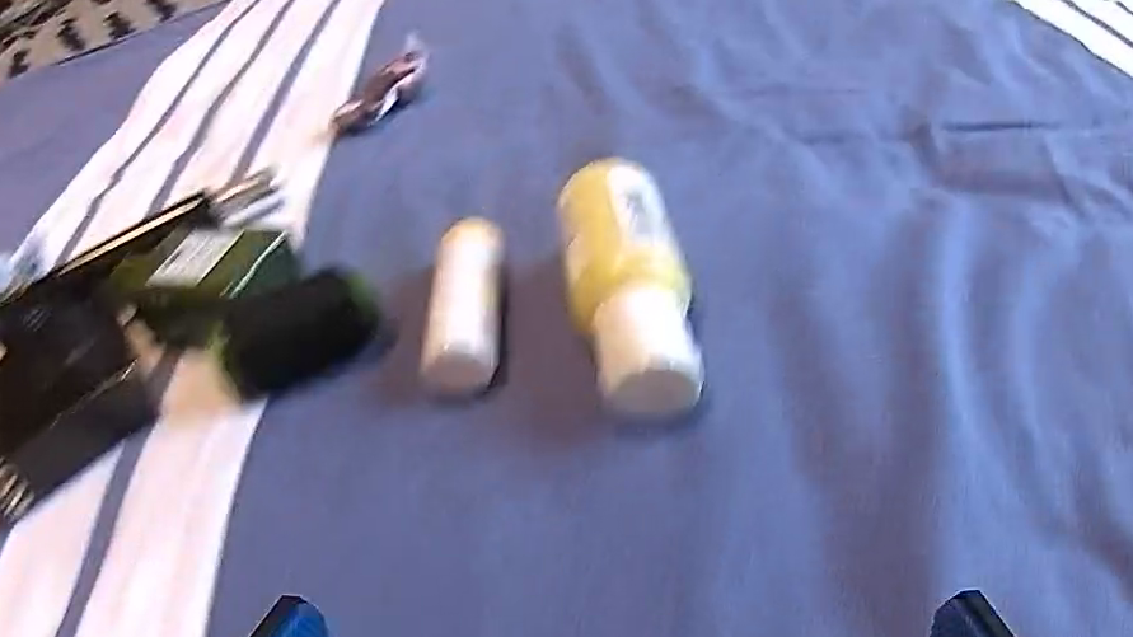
[request] Using screen coordinates where y increases downward, is the dy needed to move a cursor from the white cap near <649, 364> to the yellow bottle near <621, 254> positive or negative?
[reply] Negative.
[request] If the photo were a map with north at the top, would the yellow bottle near <621, 254> be north of the white cap near <649, 364>?
[reply] Yes.
